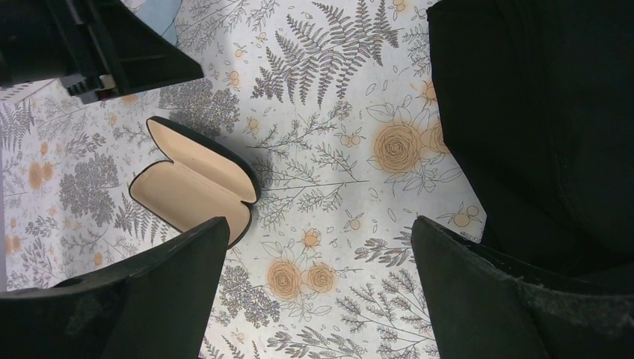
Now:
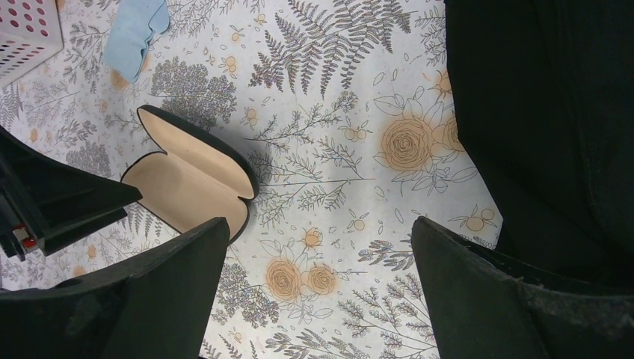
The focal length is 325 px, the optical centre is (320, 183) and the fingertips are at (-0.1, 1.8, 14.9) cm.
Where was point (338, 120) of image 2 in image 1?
[334, 127]
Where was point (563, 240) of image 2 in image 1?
[539, 231]
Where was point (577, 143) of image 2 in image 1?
[548, 143]
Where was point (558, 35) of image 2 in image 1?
[527, 48]
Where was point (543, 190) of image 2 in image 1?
[521, 186]
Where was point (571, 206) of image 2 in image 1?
[546, 199]
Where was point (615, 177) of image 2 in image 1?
[580, 171]
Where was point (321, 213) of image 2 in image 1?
[319, 214]
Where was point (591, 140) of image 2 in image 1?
[558, 138]
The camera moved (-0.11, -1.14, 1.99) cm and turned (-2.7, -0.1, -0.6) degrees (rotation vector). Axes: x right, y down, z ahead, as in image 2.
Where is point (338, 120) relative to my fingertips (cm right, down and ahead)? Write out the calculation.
In image 1: (334, 127)
Lens distortion: small
Corrected for the turn = (334, 127) rotated by (2.7, 0.1, 0.6) degrees = (335, 111)
Parallax in y = 111 − 120 = -9 px, too small to triangulate
Depth by eye ≈ 27.7 cm
Right of the camera = (x − centre x) × depth / focal length = (338 − 320) × 27.7 / 325 = 1.5 cm
Down from the camera = (y − centre y) × depth / focal length = (120 − 183) × 27.7 / 325 = -5.4 cm
Offset = (right, down, depth) − fingertips = (1.5, -5.4, 27.7) − (-0.1, 1.8, 14.9) = (1.6, -7.2, 12.8) cm
If I closed now, would that point be between the fingertips? no
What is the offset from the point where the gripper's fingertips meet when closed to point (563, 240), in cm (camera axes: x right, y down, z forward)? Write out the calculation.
In image 1: (539, 231)
Lens distortion: small
Corrected for the turn = (539, 231) rotated by (2.7, 0.1, 0.6) degrees = (538, 218)
Parallax in x = 538 − 563 = -25 px
Pixels from centre = 538 − 320 = 218 px
Depth = (focal length × move right − pixels from centre × move ahead) / parallax = (325 × (-0.11) − 218 × 1.99) / (-25) = (-35.75 − 433.82) / (-25) = -469.57 / (-25) = 18.8 cm
Right of the camera ≈ 14.3 cm
Down from the camera ≈ 3.4 cm
Offset = (right, down, depth) − fingertips = (14.3, 3.4, 18.8) − (-0.1, 1.8, 14.9) = (14.4, 1.6, 3.9) cm
If I closed now, would that point be between the fingertips? no
